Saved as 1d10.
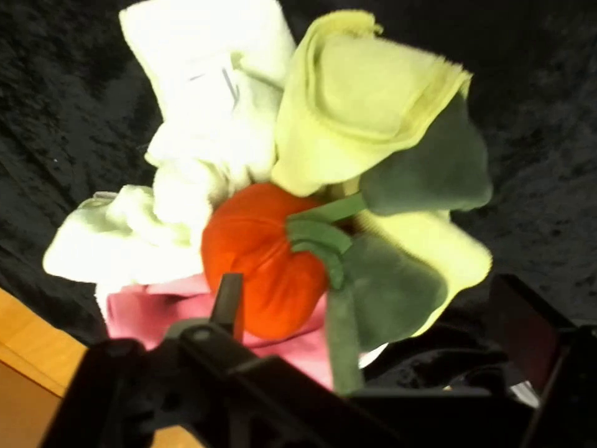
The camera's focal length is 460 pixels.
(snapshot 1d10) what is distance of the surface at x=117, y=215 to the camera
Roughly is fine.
0.31 meters
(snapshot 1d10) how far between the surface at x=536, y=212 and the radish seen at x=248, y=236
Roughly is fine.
0.21 meters
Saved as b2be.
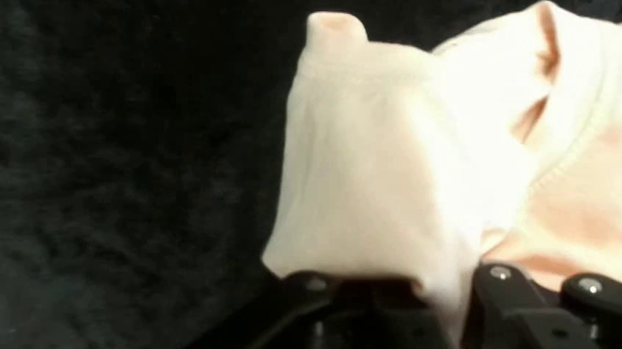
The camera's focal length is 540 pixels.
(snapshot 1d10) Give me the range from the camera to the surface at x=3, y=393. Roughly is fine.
0.45 meters
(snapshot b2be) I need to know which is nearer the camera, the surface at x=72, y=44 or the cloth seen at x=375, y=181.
the cloth seen at x=375, y=181
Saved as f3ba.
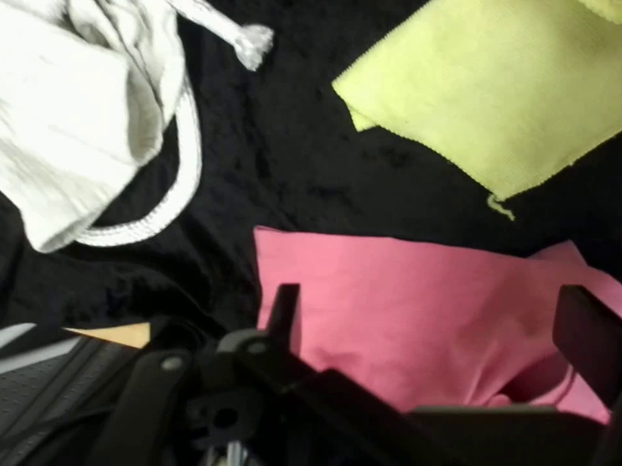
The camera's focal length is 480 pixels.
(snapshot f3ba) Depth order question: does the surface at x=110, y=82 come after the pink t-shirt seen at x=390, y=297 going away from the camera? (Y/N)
N
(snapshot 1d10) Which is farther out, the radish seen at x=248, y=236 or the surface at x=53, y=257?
the surface at x=53, y=257
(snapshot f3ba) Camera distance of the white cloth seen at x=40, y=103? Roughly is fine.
0.28 meters
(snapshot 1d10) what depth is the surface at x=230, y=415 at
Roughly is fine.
0.10 meters
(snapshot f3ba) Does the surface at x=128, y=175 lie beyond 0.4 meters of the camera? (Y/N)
N
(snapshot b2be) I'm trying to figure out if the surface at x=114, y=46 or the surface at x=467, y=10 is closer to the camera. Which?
the surface at x=114, y=46
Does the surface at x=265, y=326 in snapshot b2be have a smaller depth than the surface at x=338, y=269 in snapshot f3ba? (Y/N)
Y
